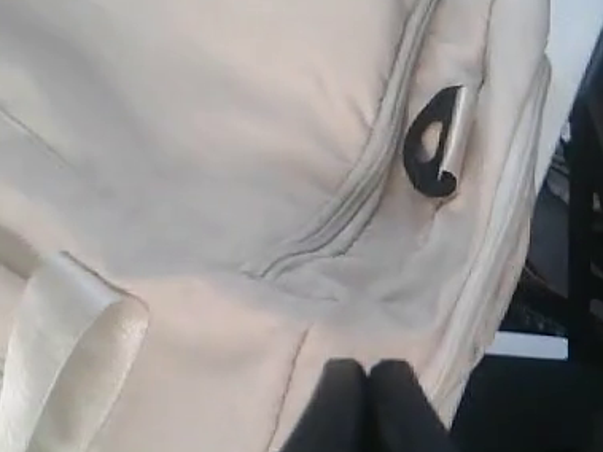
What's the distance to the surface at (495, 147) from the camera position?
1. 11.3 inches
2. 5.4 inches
1. 11.3 inches
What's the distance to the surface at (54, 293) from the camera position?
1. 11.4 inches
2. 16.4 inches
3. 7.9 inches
1. 11.4 inches
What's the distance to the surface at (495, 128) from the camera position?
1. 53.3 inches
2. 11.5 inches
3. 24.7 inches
2. 11.5 inches
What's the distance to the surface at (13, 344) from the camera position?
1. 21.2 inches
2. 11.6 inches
2. 11.6 inches
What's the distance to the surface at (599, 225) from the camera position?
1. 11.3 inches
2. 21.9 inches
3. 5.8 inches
2. 21.9 inches
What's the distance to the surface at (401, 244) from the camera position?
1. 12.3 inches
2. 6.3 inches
1. 12.3 inches
